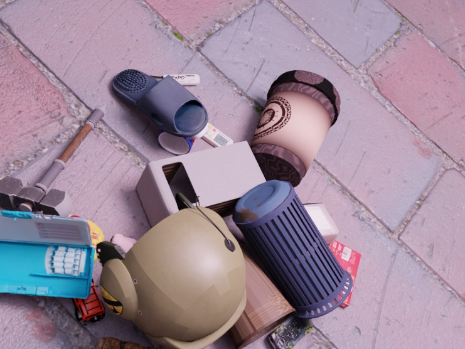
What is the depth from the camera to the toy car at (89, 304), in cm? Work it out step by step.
Opposite edges: (91, 284), (104, 315)
Physical span across the line of sight ≈ 6.2 cm
Span in the image = √((104 − 91)² + (315 − 284)²) = 34 px
Focal length ≈ 580 px
Depth = focal length × physical span / span in the image = 580 × 6.2 / 34 = 105.8 cm
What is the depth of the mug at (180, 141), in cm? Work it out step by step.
Opposite edges: (157, 136), (204, 134)
Physical span across the line of sight ≈ 9.9 cm
Span in the image = √((204 − 157)² + (136 − 134)²) = 47 px
Depth = focal length × physical span / span in the image = 580 × 9.9 / 47 = 122.2 cm
